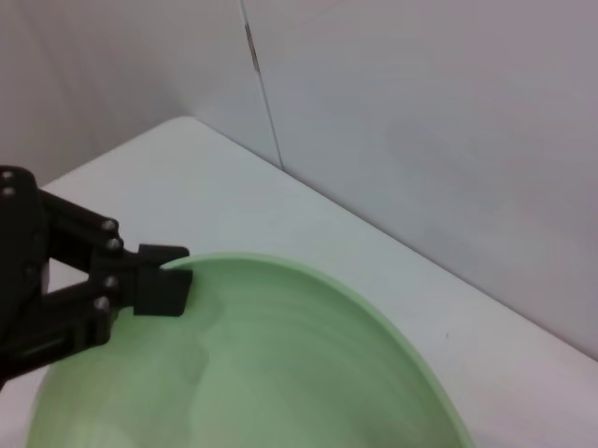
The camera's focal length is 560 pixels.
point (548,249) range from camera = 38.1 centimeters
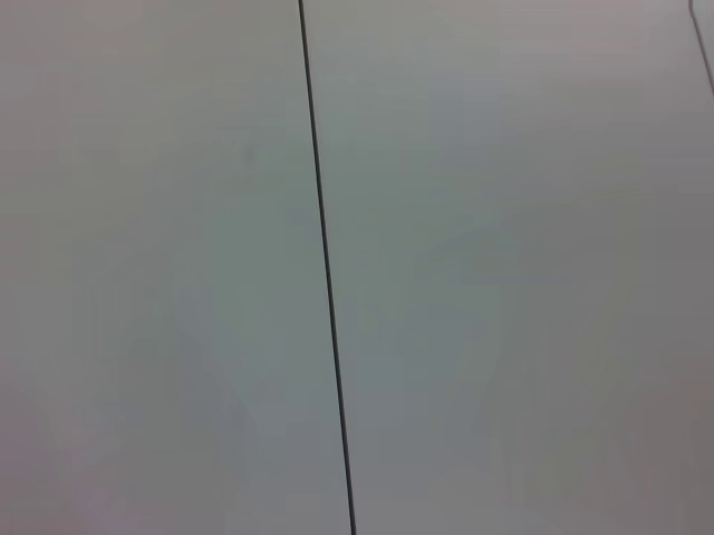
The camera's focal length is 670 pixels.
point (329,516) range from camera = 52.2 centimeters
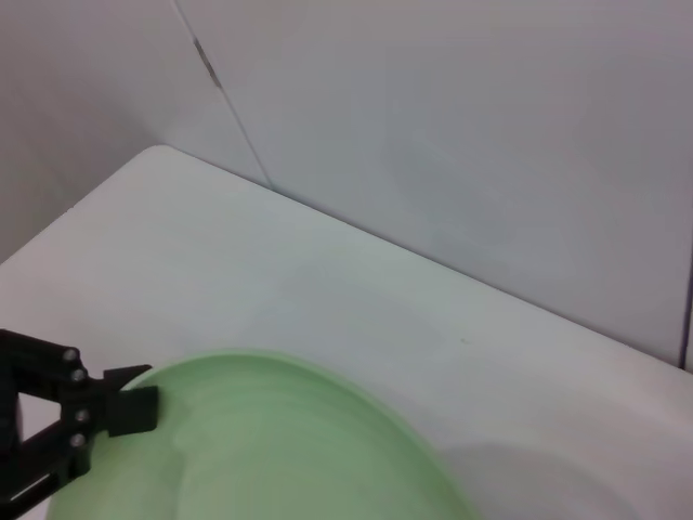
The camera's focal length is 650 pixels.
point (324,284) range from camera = 55.1 centimeters
